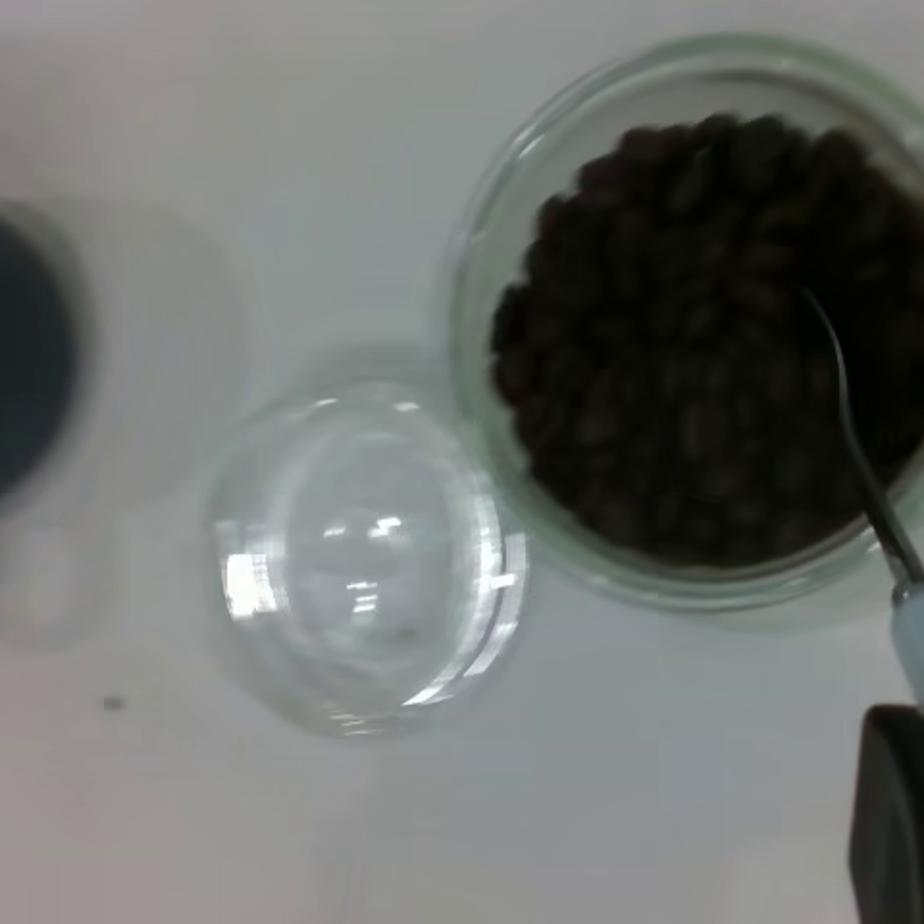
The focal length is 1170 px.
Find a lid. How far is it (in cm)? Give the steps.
Pixel: (370, 566)
Edge pixels: (267, 411), (436, 705)
Apparent size = sqrt((436 - 267)^2 + (705 - 411)^2) = 339 px
Physical size ≈ 8.7 cm
Distance from the camera = focal length * physical size / apparent size = 1170 * 8.7 / 339 = 30.0 cm
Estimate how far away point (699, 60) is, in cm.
26.3
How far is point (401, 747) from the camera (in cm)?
28.3
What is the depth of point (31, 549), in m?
0.331
